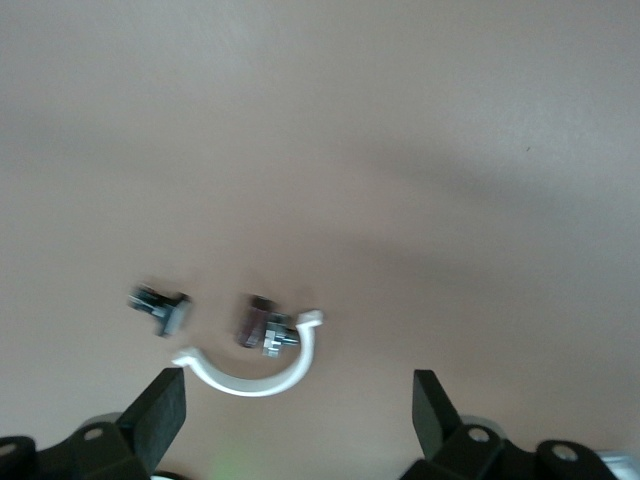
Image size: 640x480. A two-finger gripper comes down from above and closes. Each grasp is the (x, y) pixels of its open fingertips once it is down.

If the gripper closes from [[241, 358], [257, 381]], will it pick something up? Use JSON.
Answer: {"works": false, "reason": "finger_hits_object"}

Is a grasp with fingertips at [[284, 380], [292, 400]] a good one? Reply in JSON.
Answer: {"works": false, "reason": "finger_hits_object"}

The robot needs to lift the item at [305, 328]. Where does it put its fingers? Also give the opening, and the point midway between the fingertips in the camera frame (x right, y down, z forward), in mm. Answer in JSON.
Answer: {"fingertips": [[262, 371], [277, 393]], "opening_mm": 44, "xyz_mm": [-73, 190, 531]}

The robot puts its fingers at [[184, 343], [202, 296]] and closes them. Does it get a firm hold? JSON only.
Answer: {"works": false, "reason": "misses"}

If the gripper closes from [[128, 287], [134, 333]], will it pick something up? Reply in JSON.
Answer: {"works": false, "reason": "slips"}

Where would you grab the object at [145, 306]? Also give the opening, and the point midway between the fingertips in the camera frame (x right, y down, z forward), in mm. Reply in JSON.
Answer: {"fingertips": [[134, 284], [177, 330]], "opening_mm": 80, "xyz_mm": [-209, 80, 484]}

